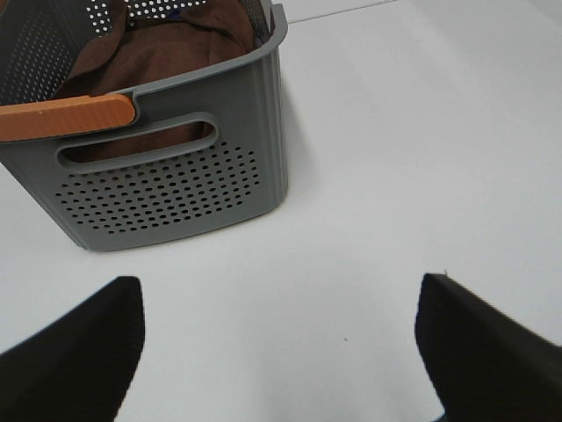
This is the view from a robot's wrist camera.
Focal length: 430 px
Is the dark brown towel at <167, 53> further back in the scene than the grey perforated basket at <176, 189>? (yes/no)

yes

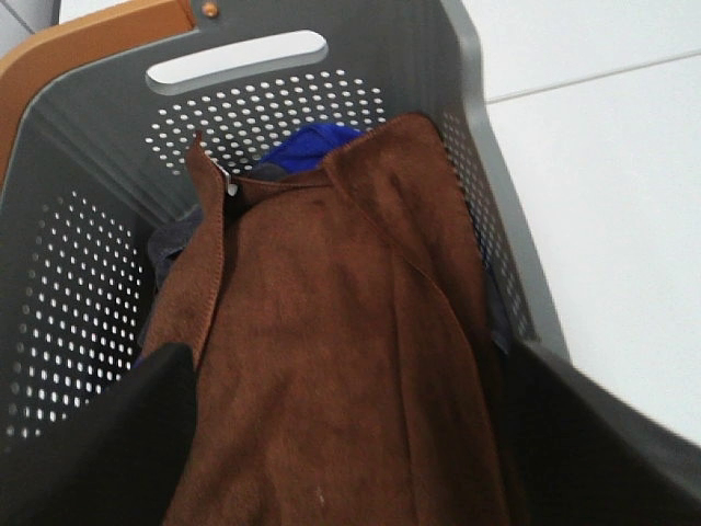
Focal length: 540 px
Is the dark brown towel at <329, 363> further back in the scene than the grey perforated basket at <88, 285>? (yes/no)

no

